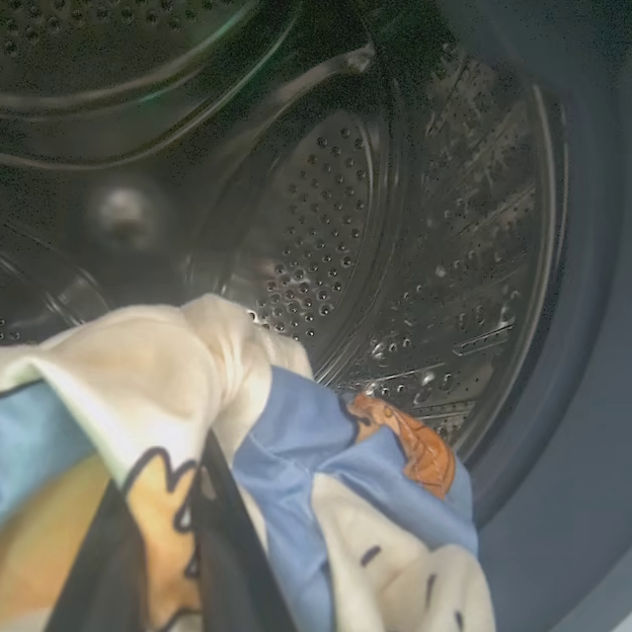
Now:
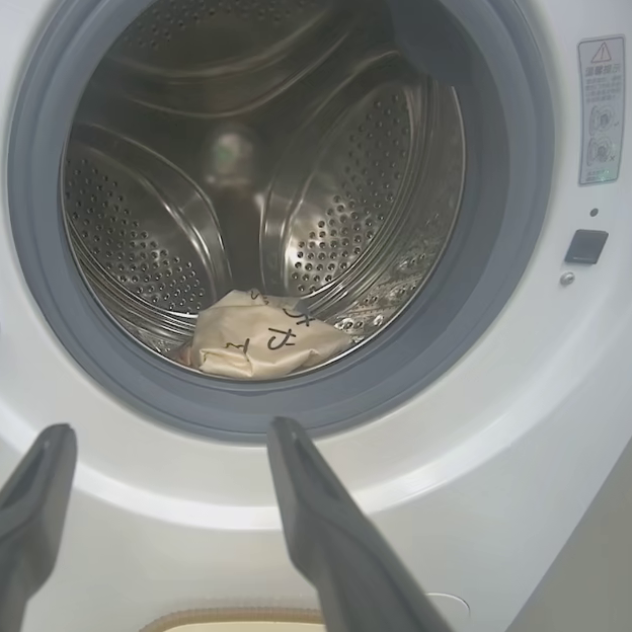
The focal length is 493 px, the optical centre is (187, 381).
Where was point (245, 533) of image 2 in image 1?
out of view
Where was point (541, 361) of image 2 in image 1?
out of view
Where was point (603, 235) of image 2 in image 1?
out of view
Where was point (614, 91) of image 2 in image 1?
out of view
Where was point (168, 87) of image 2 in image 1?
[23, 128]
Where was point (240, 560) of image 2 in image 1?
out of view
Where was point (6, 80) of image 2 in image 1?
out of view
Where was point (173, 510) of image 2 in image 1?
out of view
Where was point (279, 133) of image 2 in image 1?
[192, 185]
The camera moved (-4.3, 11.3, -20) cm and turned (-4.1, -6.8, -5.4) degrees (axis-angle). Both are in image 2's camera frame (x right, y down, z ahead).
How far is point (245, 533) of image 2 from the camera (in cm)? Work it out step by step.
Same point in image 1: out of view, so can't triangulate
Depth by eye ≈ 43.3 cm
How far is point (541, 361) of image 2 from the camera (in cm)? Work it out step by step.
Same point in image 1: out of view, so can't triangulate
Depth by eye ≈ 36.0 cm
